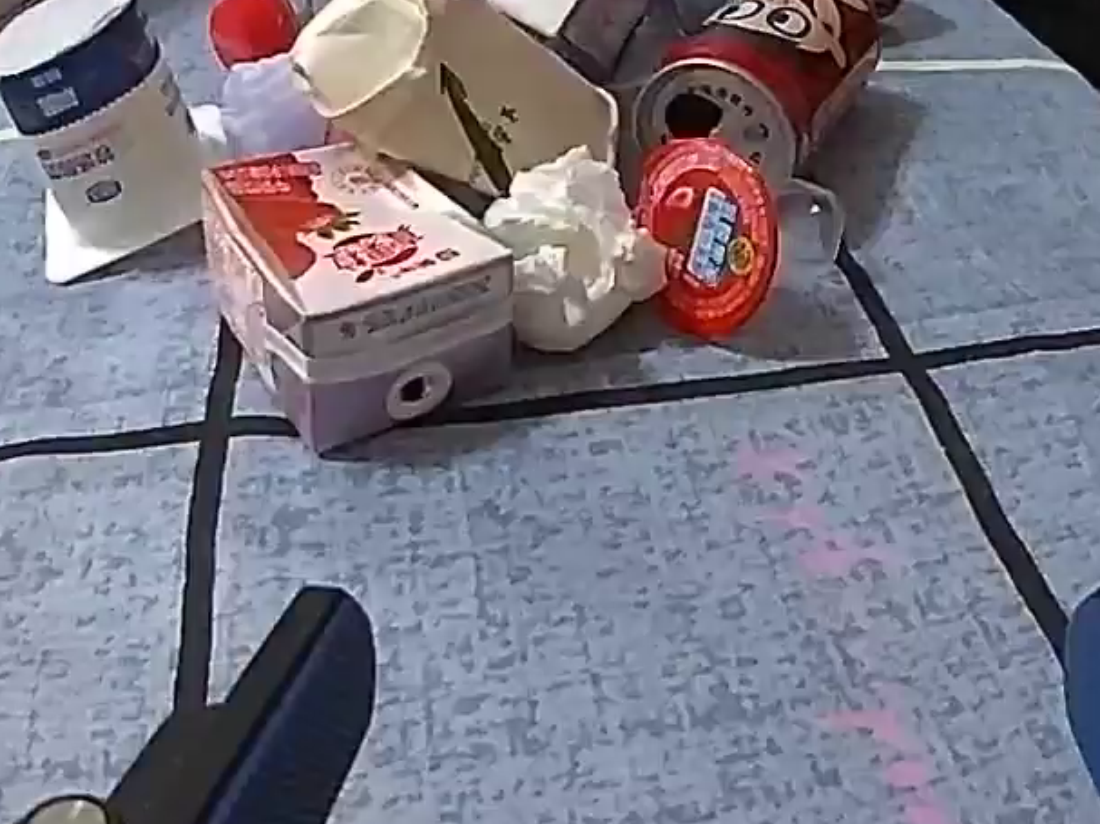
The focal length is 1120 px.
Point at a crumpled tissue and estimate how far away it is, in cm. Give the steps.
Location: (573, 238)
Edge pixels: (518, 173), (607, 328)
Apparent size = sqrt((607 - 518)^2 + (328 - 173)^2) = 179 px
True size: about 4.2 cm
Depth = focal length * true size / apparent size = 1120 * 4.2 / 179 = 26.3 cm
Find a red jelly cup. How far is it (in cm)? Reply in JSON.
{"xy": [714, 238], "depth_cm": 26.3}
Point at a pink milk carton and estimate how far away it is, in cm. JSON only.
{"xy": [356, 270], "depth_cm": 22.4}
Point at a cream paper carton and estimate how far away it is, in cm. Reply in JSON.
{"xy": [443, 75], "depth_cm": 27.2}
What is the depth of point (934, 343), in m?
0.276
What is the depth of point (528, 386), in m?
0.252
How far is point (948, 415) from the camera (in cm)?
25.4
